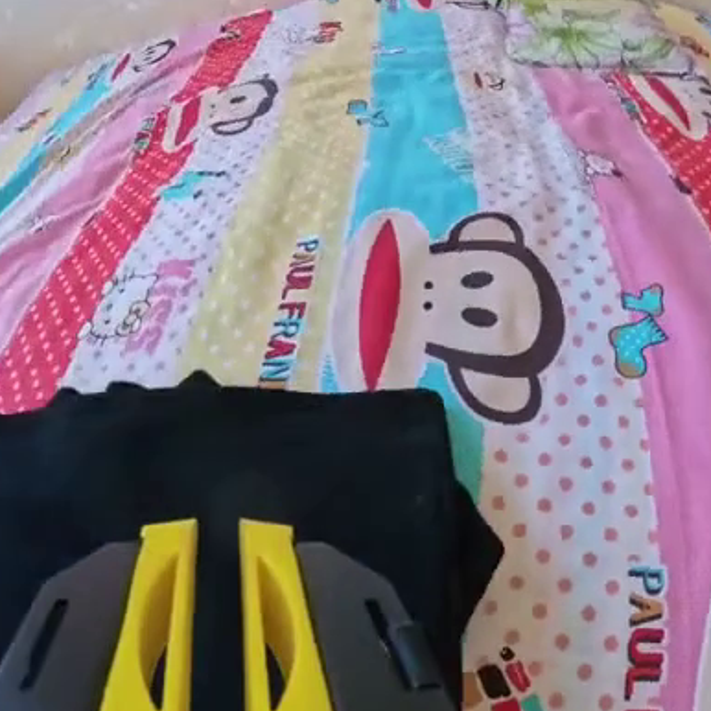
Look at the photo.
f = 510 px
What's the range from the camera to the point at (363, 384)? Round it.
0.34 meters
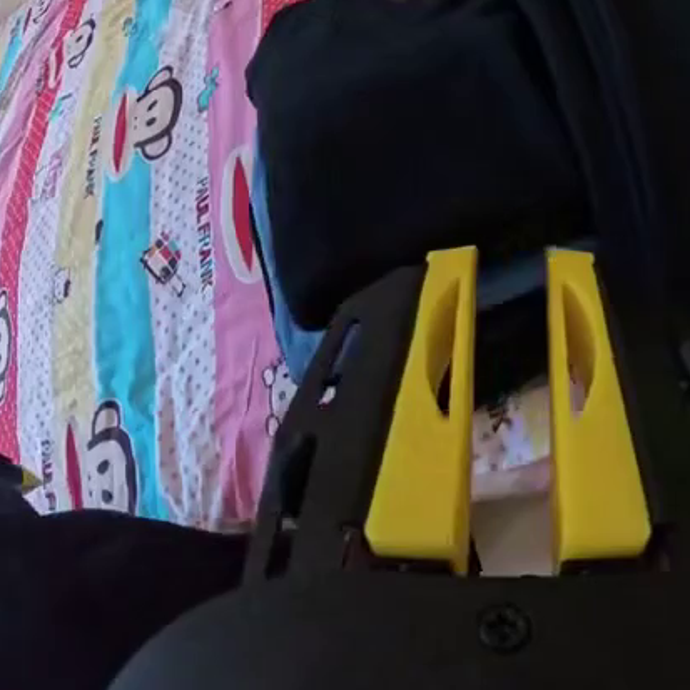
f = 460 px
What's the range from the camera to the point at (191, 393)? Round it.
0.56 meters
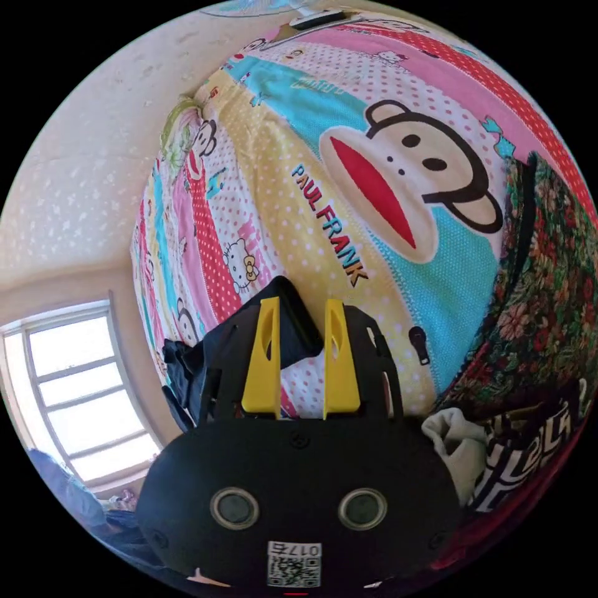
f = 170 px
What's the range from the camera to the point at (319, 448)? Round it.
0.04 meters
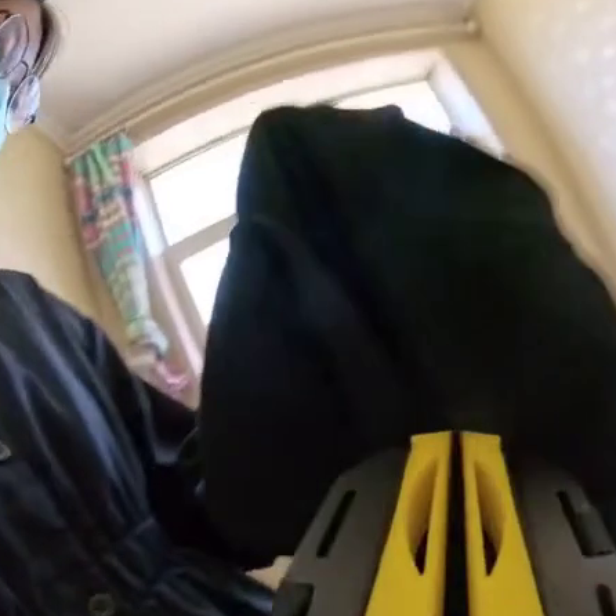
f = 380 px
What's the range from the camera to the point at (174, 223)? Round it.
2.25 meters
